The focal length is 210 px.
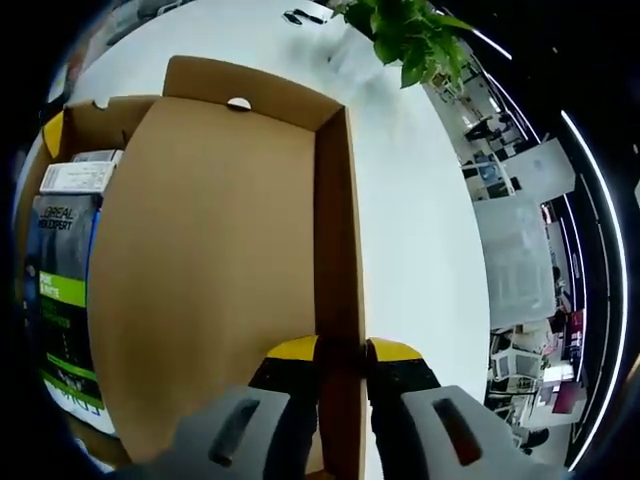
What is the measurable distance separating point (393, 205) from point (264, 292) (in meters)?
0.282

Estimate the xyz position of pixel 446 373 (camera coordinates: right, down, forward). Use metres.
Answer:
(0.235, 0.269, 0.326)

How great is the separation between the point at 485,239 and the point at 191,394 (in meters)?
0.848

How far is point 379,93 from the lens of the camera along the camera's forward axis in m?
0.470

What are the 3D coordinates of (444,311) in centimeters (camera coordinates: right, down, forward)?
(22.0, 13.5, 35.8)

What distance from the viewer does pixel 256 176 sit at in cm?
13.6

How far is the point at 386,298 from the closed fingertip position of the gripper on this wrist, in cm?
17.1

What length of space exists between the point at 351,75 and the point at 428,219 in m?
0.403

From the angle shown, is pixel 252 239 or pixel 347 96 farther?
pixel 347 96

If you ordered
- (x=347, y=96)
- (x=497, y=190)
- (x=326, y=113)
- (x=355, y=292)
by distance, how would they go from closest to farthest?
(x=355, y=292) → (x=326, y=113) → (x=347, y=96) → (x=497, y=190)

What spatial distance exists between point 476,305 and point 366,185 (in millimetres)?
443

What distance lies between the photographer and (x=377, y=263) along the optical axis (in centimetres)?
29.1

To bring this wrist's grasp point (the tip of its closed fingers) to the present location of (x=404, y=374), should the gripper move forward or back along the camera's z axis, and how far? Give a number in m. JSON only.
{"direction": "back", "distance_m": 0.059}

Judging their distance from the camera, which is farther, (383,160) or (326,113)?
(383,160)

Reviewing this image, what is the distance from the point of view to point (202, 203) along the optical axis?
11.1 cm

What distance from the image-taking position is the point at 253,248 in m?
0.125

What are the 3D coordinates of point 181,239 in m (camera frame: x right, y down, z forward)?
(-0.088, -0.002, 0.100)

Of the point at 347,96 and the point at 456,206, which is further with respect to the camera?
the point at 456,206

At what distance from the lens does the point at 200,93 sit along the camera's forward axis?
11.0 centimetres

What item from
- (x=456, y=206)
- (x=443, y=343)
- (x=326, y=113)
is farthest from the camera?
(x=456, y=206)

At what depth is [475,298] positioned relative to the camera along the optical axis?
0.456 metres

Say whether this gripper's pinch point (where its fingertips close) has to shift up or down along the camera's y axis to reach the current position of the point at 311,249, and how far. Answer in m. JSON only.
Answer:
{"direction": "up", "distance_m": 0.051}

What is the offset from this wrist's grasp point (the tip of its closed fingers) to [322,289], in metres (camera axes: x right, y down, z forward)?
(-0.018, -0.026, 0.004)

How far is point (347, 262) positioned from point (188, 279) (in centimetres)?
9.3

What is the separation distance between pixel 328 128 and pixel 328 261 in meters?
0.112

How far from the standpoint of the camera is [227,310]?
107 millimetres

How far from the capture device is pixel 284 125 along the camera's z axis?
0.159 metres
